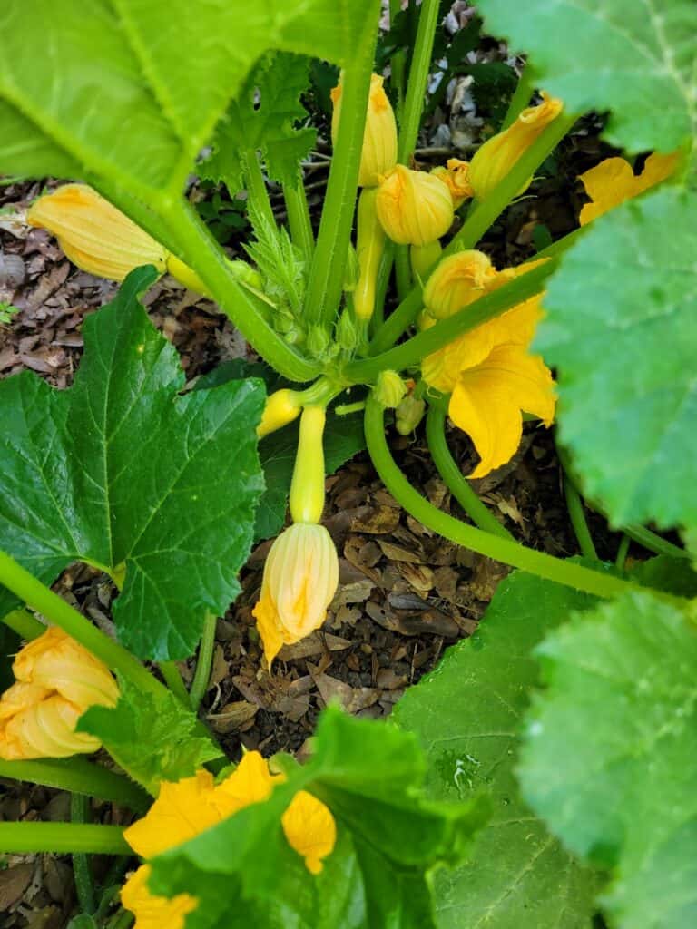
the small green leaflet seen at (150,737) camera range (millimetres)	767
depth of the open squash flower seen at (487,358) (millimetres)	867
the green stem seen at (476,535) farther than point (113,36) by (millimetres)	162
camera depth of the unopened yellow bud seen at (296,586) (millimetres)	829
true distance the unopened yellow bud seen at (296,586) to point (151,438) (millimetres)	130
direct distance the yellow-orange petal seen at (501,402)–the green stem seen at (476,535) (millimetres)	105
